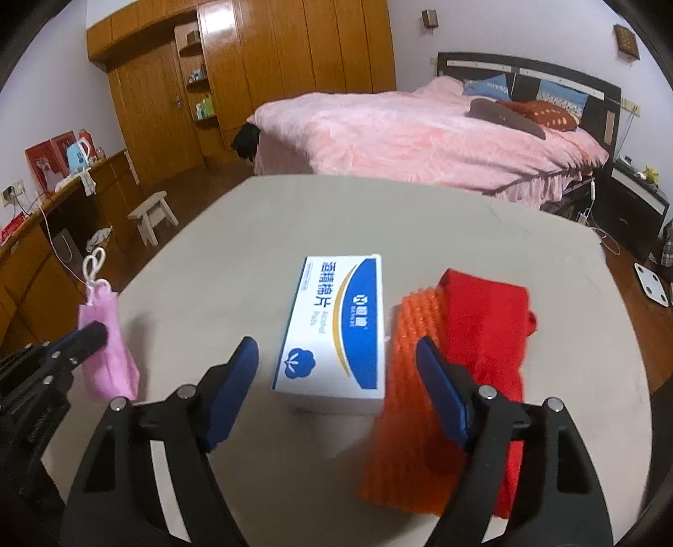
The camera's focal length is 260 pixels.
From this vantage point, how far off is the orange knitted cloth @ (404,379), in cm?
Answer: The depth is 12.5 cm.
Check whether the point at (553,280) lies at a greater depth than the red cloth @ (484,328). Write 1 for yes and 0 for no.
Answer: 1
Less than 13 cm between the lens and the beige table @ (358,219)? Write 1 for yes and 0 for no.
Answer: 0
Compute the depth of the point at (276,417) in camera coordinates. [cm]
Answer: That's 13.3 cm.
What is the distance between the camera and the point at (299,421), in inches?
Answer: Roughly 5.1 in from the viewpoint.
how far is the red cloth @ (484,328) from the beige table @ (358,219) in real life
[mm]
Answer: Best guess: 190 mm.
